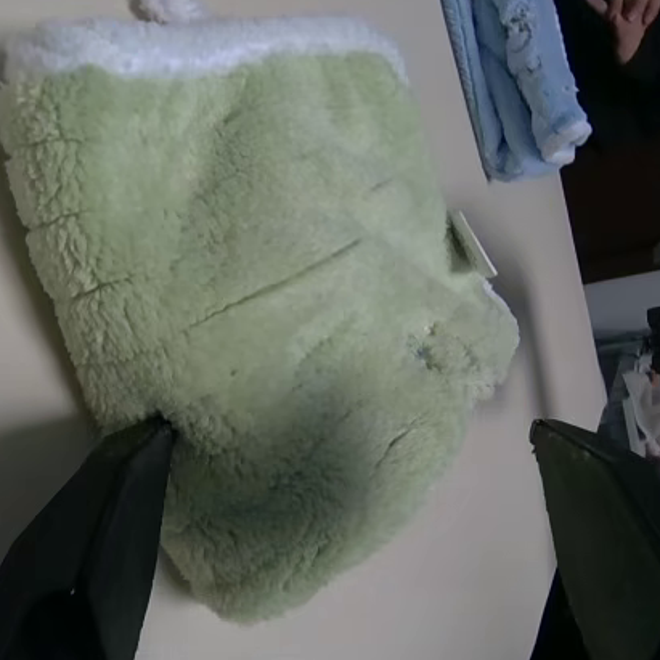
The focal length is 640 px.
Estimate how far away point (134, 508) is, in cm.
10.1
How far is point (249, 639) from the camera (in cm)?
15.6
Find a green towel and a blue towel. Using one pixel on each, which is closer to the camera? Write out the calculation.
Green towel: pixel (254, 277), depth ≈ 13.3 cm
Blue towel: pixel (529, 121), depth ≈ 40.2 cm
Comparison: 13.3 < 40.2
Closer: green towel
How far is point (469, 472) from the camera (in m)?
0.317
